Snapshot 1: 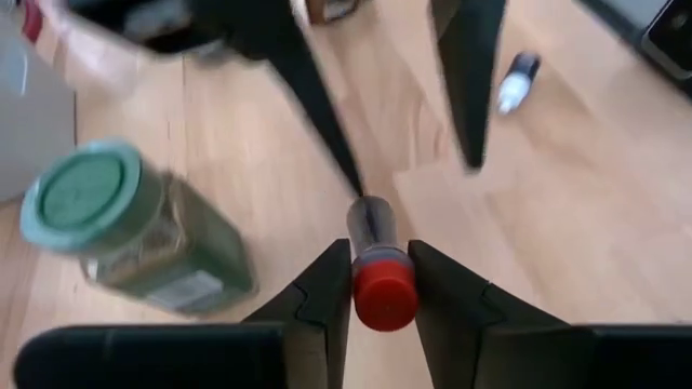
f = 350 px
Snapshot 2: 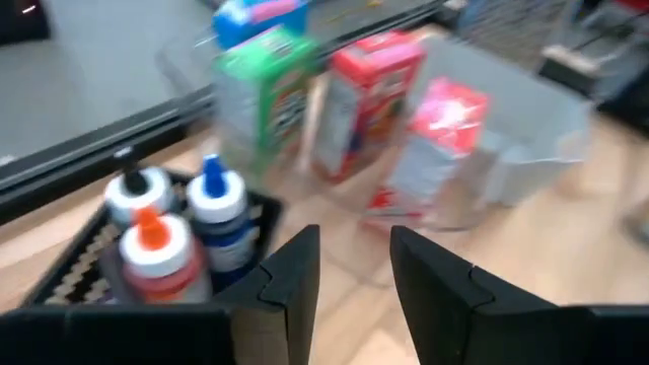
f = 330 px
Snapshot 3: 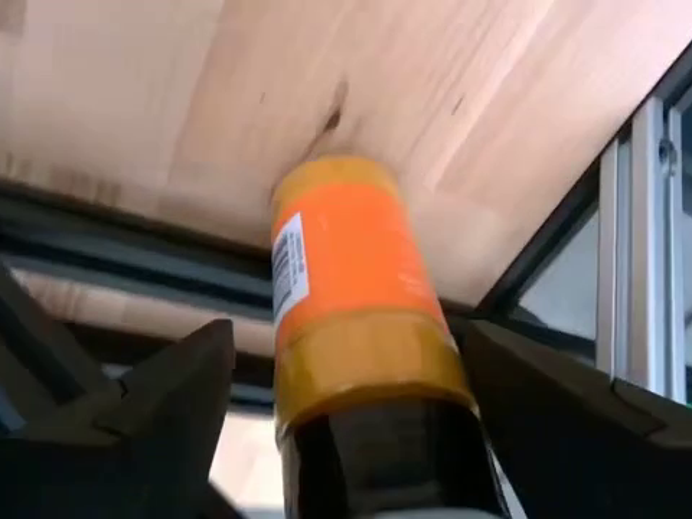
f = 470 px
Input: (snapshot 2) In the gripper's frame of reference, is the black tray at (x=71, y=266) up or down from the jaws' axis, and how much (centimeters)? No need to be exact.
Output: 5 centimetres down
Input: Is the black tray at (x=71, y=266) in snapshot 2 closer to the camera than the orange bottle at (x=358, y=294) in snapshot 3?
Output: no
